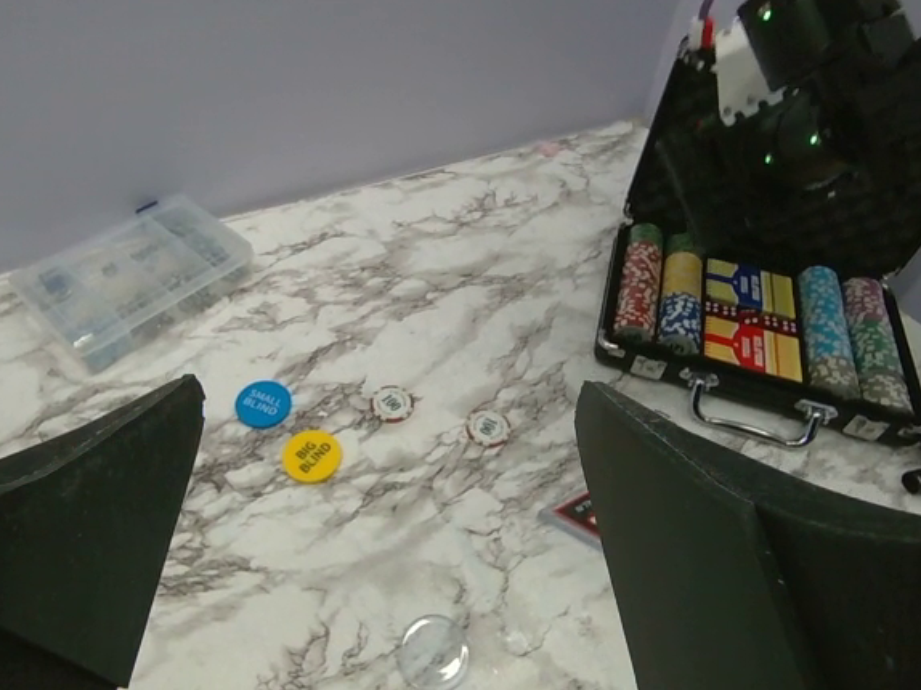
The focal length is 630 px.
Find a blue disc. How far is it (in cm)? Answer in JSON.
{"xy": [262, 403], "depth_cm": 56.8}
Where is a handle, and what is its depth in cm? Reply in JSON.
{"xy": [819, 414], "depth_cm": 56.1}
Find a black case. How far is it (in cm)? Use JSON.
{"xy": [862, 230], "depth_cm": 66.6}
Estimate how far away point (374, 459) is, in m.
0.54
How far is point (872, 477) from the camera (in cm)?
55.3
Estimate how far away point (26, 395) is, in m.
0.56
